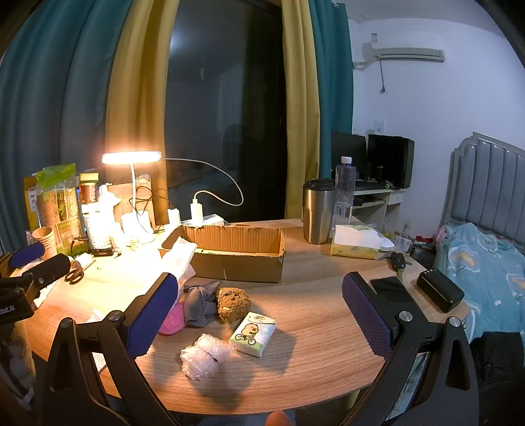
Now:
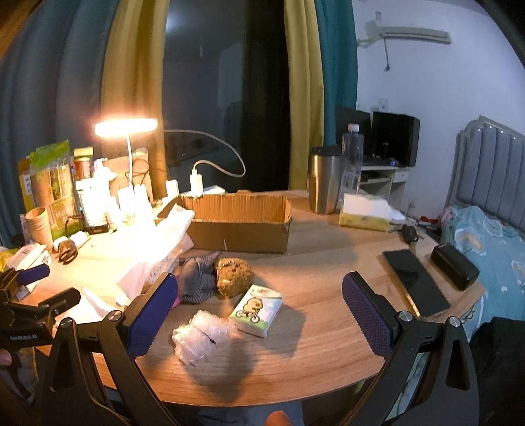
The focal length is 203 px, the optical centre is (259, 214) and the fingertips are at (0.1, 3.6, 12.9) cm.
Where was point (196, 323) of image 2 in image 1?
[200, 345]
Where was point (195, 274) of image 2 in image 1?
[198, 302]
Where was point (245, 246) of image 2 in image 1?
[243, 276]
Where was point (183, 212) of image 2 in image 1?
[186, 244]
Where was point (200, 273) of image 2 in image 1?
[203, 301]
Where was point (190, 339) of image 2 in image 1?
[197, 358]
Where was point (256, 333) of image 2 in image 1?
[253, 353]
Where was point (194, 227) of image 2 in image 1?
[196, 258]
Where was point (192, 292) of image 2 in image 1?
[196, 318]
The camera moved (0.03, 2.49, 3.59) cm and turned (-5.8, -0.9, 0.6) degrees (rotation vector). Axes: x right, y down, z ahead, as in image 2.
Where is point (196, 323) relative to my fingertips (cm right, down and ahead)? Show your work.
In image 1: (200, 345)
Lens distortion: too large to triangulate
Estimated depth ≈ 19.1 cm
Right of the camera ≈ -7.0 cm
Down from the camera ≈ 12.0 cm
From the fingertips = (right, down, depth) − fingertips = (-7.0, 12.0, 19.1) − (0.1, 3.6, 12.9) = (-7.1, 8.4, 6.2) cm
Would the fingertips close on that exact spot? no
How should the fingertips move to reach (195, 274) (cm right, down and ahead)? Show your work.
In image 1: (198, 302)
Lens distortion: too large to triangulate
Estimated depth ≈ 25.8 cm
Right of the camera ≈ -8.8 cm
Down from the camera ≈ 8.2 cm
From the fingertips = (right, down, depth) − fingertips = (-8.8, 8.2, 25.8) − (0.1, 3.6, 12.9) = (-8.9, 4.6, 12.9) cm
Would the fingertips close on that exact spot? no
